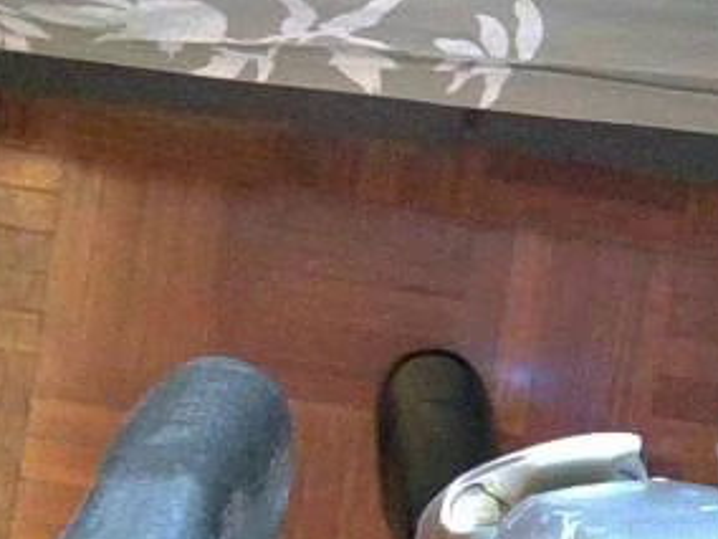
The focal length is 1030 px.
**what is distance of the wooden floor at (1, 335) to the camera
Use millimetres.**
It's 665 millimetres away.

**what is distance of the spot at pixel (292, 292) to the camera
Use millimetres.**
It's 660 millimetres away.

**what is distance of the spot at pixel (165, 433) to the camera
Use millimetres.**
It's 82 millimetres away.

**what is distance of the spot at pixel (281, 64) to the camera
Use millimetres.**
It's 430 millimetres away.

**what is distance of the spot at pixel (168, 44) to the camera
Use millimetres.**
It's 427 millimetres away.

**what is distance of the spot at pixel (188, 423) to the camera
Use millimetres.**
It's 85 millimetres away.

